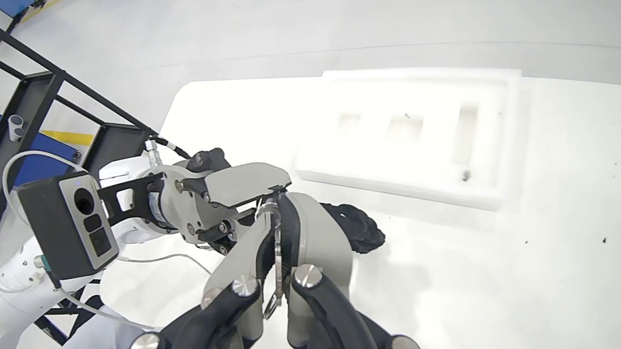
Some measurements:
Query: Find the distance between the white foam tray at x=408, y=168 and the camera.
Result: approx. 15.4 in
